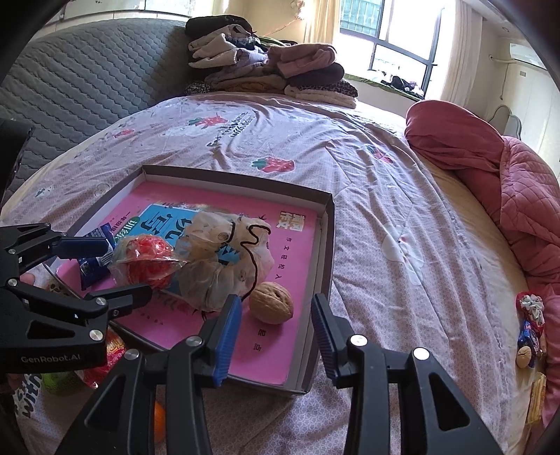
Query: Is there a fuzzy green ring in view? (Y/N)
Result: N.
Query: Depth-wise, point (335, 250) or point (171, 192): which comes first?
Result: Looking at point (335, 250) and point (171, 192), what sits nearer the lens is point (335, 250).
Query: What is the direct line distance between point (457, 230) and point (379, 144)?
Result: Point (457, 230) and point (379, 144) sit about 32.3 cm from each other.
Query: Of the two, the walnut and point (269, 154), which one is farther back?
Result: Between the walnut and point (269, 154), the more distant from the lens is point (269, 154).
